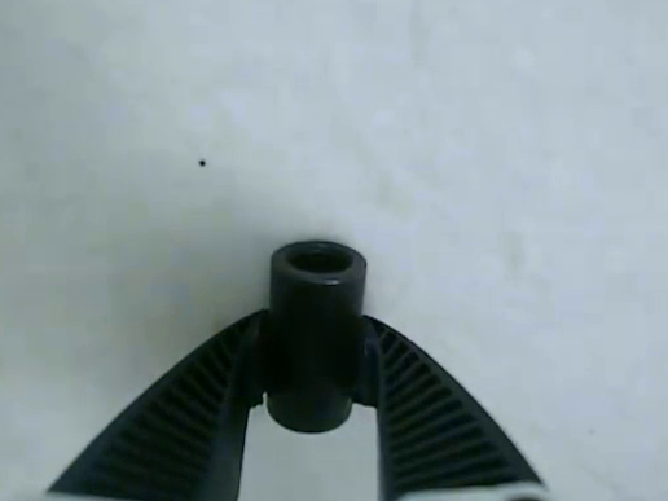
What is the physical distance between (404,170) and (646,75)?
2.34 inches

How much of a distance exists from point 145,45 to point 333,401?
9.1 cm

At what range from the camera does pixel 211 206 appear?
14.8 cm

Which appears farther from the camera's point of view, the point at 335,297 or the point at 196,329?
the point at 196,329

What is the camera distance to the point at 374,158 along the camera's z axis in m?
0.14

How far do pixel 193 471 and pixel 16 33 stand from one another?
105mm

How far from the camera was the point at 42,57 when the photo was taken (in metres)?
0.13

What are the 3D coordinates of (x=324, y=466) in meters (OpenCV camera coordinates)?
(-0.003, 0.066, 0.179)

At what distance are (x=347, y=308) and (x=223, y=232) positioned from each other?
0.04 metres

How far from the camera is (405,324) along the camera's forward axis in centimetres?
16.3

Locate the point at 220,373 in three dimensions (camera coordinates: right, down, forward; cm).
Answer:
(-2.2, 2.4, 11.3)

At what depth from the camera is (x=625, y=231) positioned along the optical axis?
153 mm

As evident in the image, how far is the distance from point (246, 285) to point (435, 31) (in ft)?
0.26

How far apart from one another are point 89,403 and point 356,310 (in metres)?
0.10

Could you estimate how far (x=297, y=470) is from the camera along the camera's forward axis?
0.18 meters

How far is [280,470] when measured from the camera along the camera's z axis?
0.580ft

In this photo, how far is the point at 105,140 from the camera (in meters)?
0.14

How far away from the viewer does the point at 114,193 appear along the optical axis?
5.76 inches

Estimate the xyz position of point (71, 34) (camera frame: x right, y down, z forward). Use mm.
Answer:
(-59, -49, 131)
